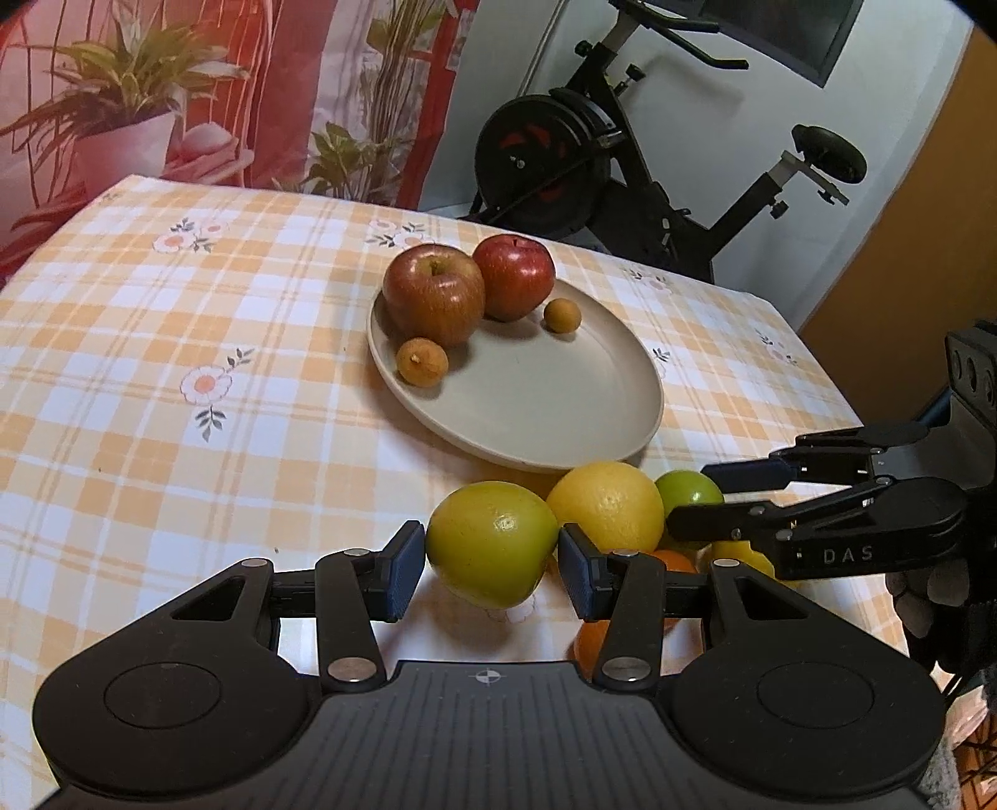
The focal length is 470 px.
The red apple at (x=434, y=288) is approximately 6.1 centimetres in width.
